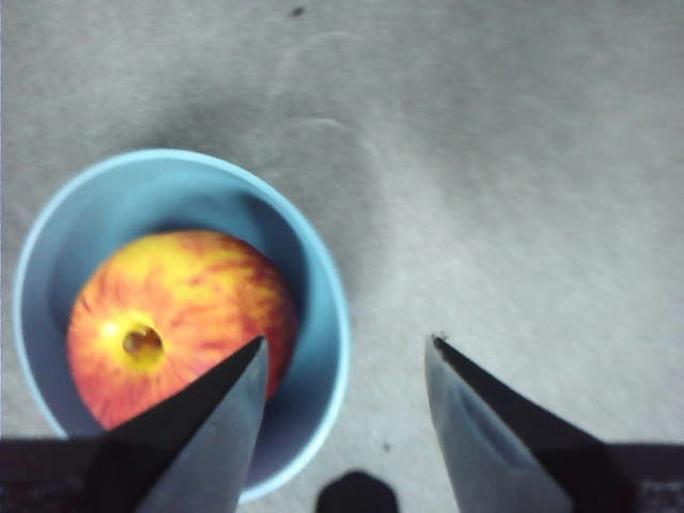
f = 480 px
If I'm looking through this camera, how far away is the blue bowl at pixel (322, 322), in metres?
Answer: 0.176
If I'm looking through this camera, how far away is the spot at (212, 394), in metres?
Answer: 0.094
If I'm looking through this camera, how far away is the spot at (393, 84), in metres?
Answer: 0.199
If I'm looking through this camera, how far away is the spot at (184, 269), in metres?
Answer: 0.153
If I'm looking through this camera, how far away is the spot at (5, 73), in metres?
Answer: 0.225
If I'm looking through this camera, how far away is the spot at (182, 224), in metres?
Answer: 0.197
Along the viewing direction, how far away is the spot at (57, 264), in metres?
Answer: 0.176
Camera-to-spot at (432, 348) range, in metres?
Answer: 0.123
